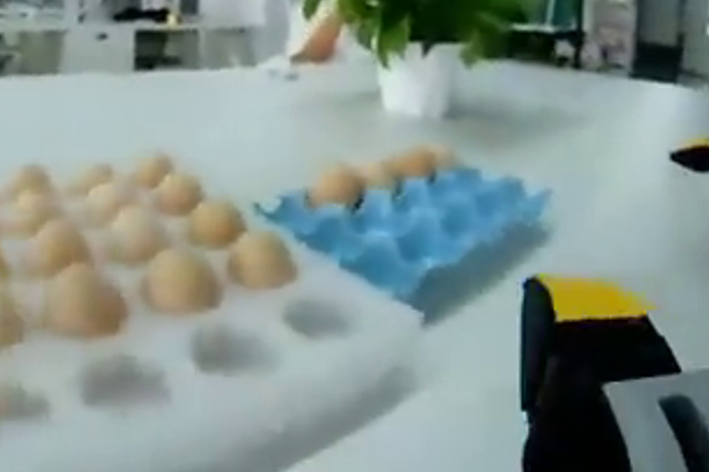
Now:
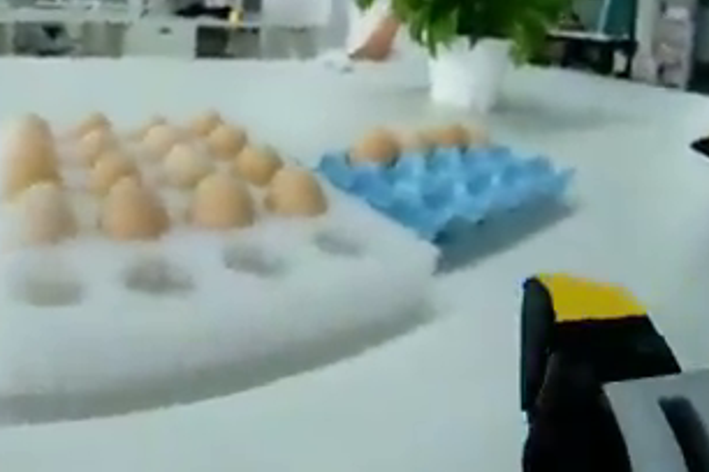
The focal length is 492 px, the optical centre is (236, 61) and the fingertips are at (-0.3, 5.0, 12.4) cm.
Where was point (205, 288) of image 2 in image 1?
[173, 395]
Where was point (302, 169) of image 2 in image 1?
[263, 223]
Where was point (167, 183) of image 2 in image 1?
[118, 257]
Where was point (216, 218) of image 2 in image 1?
[176, 301]
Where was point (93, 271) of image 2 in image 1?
[47, 386]
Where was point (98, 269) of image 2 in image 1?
[52, 383]
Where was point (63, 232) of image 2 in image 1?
[8, 335]
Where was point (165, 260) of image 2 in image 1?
[126, 365]
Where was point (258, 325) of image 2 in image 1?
[235, 427]
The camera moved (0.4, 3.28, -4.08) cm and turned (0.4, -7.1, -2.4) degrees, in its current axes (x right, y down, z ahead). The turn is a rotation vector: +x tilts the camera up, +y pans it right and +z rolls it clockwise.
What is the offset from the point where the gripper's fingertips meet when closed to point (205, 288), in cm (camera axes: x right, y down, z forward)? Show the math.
In image 1: (173, 395)
Lens distortion: too large to triangulate
Depth ~ 21.2 cm
Right of the camera ~ -1.4 cm
Down from the camera ~ 10.6 cm
Offset = (right, down, depth) - fingertips = (-1.4, 10.6, 21.2) - (-0.3, 5.0, 12.4) = (-1.1, 5.6, 8.8) cm
Between the fingers? no
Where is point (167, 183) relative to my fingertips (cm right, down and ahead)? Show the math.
In image 1: (118, 257)
Lens distortion: too large to triangulate
Depth ~ 31.4 cm
Right of the camera ~ -4.5 cm
Down from the camera ~ 8.0 cm
Offset = (right, down, depth) - fingertips = (-4.5, 8.0, 31.4) - (-0.3, 5.0, 12.4) = (-4.2, 3.0, 19.0) cm
Between the fingers? no
